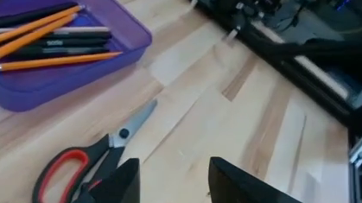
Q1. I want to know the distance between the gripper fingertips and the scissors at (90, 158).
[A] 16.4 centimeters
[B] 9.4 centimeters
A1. A

